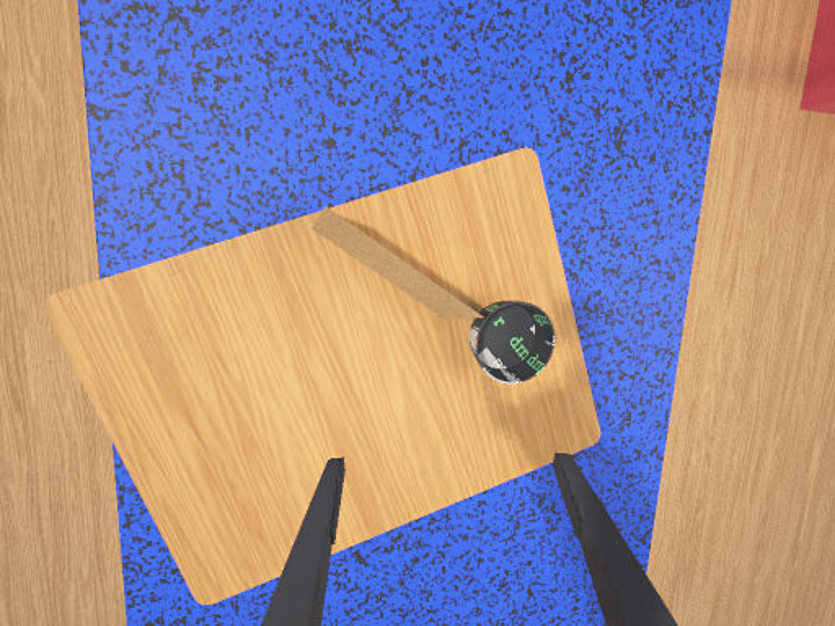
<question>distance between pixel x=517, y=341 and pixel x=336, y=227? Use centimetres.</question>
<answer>19.3</answer>
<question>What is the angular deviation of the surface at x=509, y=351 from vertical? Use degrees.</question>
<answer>90</answer>
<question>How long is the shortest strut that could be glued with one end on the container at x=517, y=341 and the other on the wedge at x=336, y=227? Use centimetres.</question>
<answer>1.9</answer>
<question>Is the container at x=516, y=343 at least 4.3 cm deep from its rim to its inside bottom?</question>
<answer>no</answer>
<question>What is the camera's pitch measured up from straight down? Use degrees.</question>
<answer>16</answer>
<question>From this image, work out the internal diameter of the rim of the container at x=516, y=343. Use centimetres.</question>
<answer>6.8</answer>
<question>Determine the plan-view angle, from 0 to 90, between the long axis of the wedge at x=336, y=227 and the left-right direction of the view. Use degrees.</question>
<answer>35</answer>
